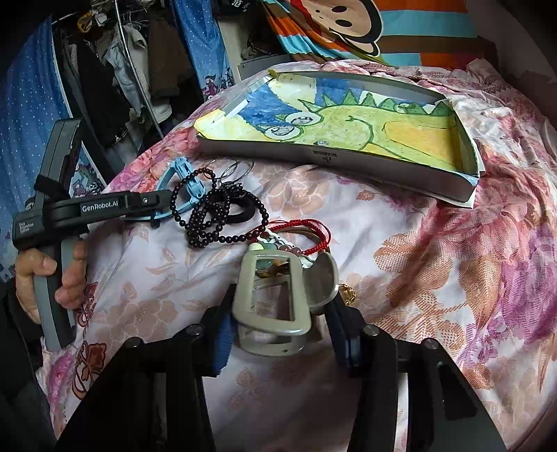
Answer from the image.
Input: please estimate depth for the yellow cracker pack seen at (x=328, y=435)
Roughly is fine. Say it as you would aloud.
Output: no yellow cracker pack visible
Input: Depth ordering question: the shallow box seen at (x=313, y=153) in front of the spot at (x=251, y=344) relative to the camera? Write 1 for yes and 0 for no.
Output: 0
